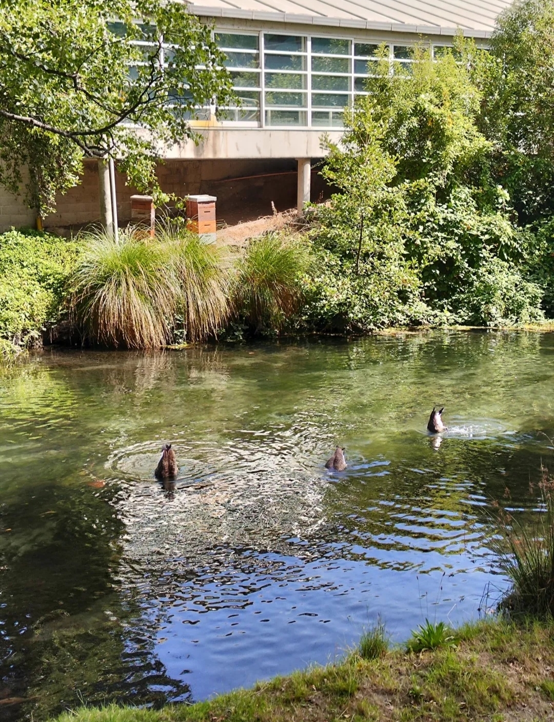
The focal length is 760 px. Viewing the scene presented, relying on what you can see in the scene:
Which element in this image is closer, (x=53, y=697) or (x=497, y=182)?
(x=53, y=697)

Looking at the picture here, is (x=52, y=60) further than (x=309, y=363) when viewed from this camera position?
No

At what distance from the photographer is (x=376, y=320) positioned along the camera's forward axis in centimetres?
1432

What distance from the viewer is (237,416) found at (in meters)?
9.33

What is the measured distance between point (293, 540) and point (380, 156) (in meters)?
9.75

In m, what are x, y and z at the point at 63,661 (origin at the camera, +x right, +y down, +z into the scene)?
(-1.22, 1.73, 4.36)

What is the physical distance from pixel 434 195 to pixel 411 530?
11.4m

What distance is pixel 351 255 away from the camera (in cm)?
1452

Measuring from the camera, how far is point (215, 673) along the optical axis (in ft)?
13.6

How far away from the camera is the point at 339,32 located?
63.1ft

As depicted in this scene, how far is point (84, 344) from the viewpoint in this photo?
13.3m

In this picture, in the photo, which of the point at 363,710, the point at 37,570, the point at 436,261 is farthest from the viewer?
the point at 436,261

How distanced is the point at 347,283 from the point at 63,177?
646 cm

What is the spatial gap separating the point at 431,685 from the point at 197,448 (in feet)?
16.2

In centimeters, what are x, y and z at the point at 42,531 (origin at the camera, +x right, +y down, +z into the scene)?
(-193, 141, 624)

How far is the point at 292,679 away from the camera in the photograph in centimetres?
369

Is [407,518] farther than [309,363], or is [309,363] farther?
[309,363]

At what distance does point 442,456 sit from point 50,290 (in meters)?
7.98

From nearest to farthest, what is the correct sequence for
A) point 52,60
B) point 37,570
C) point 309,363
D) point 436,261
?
point 37,570, point 52,60, point 309,363, point 436,261

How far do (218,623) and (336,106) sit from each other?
1688 centimetres

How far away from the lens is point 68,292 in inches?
512

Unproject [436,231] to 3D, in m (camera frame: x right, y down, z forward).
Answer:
(3.35, -2.71, 15.90)

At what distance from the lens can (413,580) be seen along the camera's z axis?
5.15 metres
